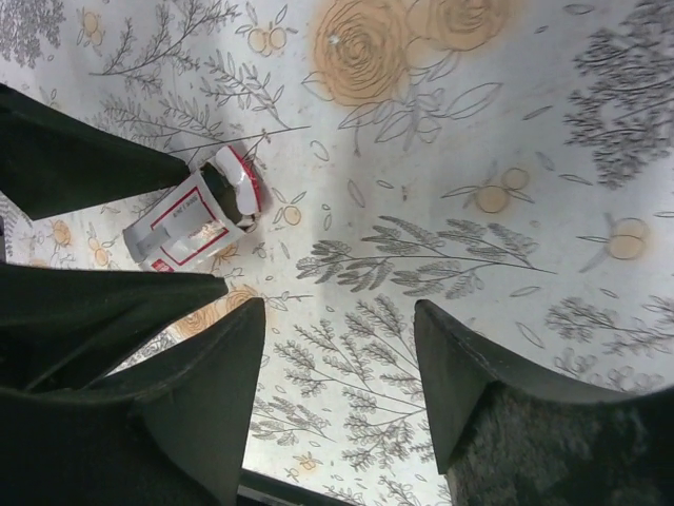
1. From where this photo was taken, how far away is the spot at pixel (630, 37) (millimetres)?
Close to 125 millimetres.
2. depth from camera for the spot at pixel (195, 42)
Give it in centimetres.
The spot at pixel (195, 42) sits about 19.0 centimetres away.
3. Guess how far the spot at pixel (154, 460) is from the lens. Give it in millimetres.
Looks like 63 millimetres.
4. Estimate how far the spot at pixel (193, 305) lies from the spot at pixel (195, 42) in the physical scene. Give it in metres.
They're about 0.121 metres apart.
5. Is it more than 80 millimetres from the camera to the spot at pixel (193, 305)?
yes
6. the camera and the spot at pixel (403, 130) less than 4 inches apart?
no
